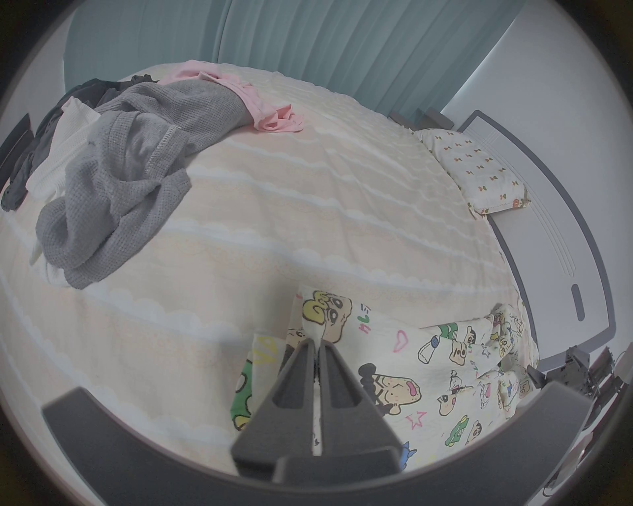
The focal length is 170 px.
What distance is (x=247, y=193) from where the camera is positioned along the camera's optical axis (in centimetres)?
16.5

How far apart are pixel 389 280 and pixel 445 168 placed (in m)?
0.850

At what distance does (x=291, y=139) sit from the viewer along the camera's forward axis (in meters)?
0.254

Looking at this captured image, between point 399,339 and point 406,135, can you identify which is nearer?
point 399,339

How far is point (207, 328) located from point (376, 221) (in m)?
0.218

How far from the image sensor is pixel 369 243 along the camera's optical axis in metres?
0.193

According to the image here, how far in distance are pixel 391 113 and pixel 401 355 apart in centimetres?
164.2

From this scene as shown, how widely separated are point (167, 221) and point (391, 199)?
30.8cm

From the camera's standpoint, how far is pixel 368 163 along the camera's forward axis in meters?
0.308

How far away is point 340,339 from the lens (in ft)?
0.359

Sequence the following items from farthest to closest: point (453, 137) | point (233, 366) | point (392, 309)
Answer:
point (453, 137) > point (392, 309) > point (233, 366)

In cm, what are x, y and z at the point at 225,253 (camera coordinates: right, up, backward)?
(-7.2, -0.1, -12.8)

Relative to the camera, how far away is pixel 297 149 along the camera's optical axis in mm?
242

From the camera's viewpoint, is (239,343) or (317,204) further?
(317,204)

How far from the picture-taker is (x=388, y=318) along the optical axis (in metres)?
0.138

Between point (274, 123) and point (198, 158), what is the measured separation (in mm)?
154

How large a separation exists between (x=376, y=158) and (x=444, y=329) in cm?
35.4

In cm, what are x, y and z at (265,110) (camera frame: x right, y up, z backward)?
(-7.9, 22.7, -21.6)

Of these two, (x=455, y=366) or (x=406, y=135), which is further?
(x=406, y=135)

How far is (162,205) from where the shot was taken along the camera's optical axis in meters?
0.121

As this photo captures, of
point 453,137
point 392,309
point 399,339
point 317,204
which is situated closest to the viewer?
point 399,339

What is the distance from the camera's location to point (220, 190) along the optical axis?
0.157m

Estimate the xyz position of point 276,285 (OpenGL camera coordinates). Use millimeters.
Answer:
(-30, -25, -131)
